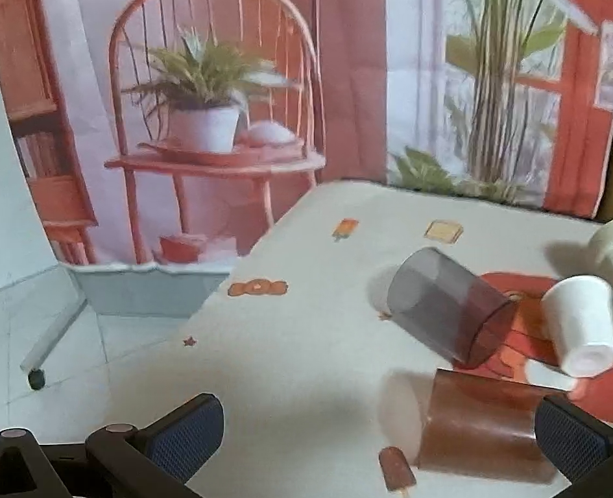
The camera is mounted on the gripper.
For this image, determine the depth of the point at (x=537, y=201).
Approx. 0.753 metres.
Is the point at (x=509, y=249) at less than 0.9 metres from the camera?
Yes.
